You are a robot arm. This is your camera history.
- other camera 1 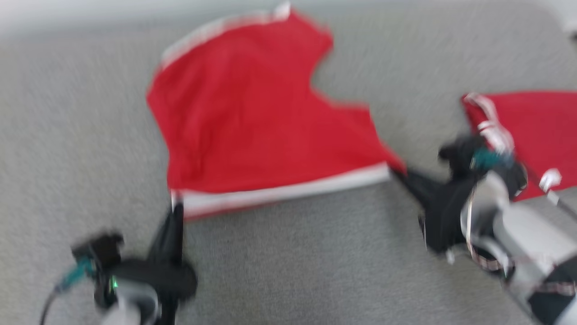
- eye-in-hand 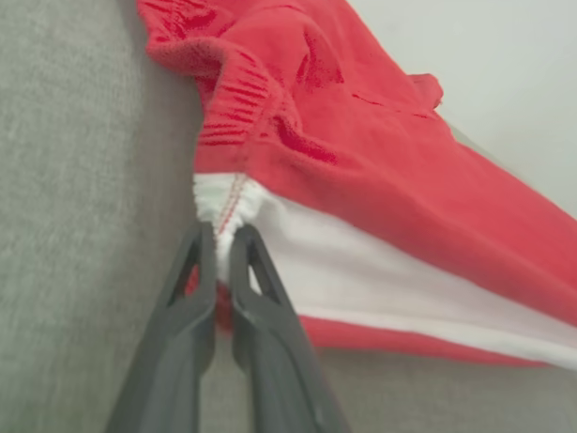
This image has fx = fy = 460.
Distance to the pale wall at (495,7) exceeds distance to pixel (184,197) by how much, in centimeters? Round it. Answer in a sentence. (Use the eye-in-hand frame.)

Along the depth axis, the pale wall at (495,7) lies beyond pixel (184,197) by 46 cm.

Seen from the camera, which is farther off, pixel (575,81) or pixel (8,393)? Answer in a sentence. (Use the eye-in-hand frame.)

Comparing how far pixel (575,81) and pixel (8,393) are from the camera, the farther is pixel (575,81).

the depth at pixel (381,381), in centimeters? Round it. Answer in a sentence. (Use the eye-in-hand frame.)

The distance from the camera to pixel (381,381) is 17 cm.

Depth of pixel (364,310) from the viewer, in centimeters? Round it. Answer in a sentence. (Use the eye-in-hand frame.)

The z-distance from the camera to pixel (364,310) is 15 cm.

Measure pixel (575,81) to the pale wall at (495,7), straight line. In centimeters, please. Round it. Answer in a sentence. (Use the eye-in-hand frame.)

Going straight from pixel (575,81) to the pale wall at (495,7) covers 22 cm.

